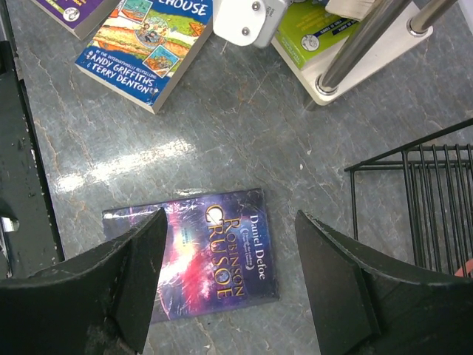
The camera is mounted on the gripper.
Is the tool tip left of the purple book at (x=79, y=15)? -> no
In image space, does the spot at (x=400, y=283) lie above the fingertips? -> no
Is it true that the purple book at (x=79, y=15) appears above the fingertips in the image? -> yes
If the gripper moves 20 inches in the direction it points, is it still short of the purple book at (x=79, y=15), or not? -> no
